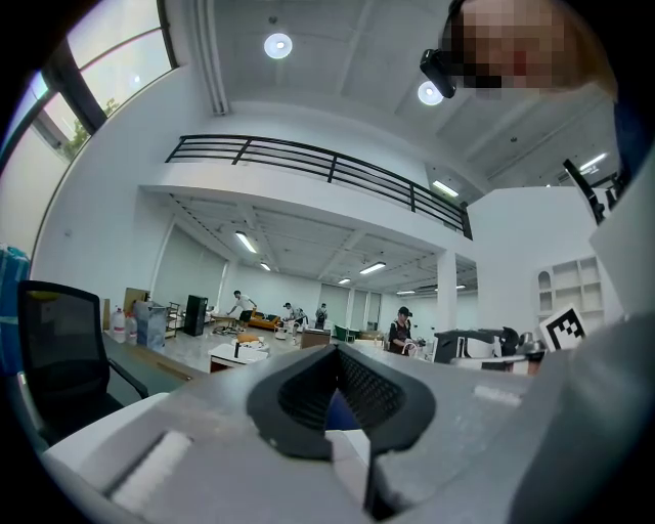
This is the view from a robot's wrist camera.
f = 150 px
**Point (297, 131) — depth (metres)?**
2.41 m

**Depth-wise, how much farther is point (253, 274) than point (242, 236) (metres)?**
3.03 m

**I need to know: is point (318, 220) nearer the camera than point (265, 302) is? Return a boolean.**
True

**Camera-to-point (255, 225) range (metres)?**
2.69 m

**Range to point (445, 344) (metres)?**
1.45 m

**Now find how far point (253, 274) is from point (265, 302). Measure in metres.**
1.23 m

